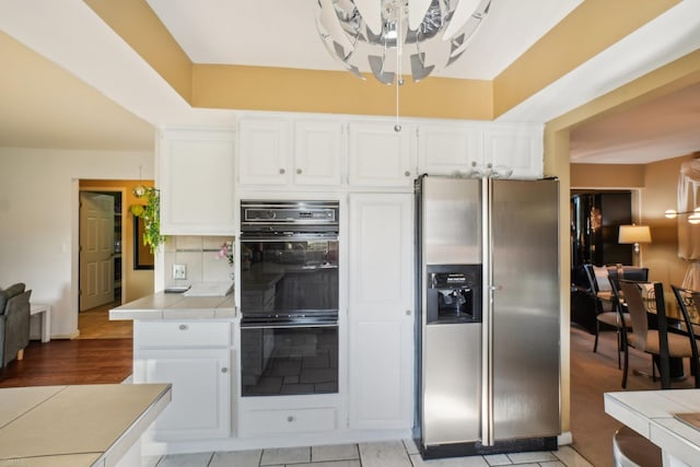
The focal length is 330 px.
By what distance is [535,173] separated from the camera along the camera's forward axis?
244 cm

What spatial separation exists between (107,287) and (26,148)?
3054mm

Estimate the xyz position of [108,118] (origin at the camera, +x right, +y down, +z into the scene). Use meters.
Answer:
(-2.23, -1.06, 3.03)

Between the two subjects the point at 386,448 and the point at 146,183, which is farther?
the point at 146,183

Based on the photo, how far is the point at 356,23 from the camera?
1069mm

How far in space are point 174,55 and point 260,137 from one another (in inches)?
25.9

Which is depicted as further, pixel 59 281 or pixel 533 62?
pixel 59 281

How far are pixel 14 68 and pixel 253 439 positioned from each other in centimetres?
294

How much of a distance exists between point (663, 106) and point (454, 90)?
207 centimetres

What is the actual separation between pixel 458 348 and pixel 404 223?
2.94 ft

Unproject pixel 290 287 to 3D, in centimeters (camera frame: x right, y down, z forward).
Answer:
(-40, 36, 221)

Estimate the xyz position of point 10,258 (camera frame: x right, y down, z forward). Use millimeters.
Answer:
(-4345, 322, 4184)

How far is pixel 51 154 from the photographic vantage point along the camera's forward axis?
13.7 feet

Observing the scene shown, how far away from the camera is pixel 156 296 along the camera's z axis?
2443mm

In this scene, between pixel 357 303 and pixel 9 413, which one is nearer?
pixel 9 413

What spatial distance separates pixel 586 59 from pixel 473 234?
108cm

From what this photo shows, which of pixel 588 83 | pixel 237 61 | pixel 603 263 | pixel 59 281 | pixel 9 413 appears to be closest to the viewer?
pixel 9 413

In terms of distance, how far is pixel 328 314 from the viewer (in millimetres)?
2232

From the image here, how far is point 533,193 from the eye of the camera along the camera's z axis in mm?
2164

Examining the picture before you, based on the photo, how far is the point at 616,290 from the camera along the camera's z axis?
3492 millimetres

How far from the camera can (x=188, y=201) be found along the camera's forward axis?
8.09ft

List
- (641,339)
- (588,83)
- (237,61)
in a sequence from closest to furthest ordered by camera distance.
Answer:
(588,83) < (237,61) < (641,339)

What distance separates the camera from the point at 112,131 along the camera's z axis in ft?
11.1
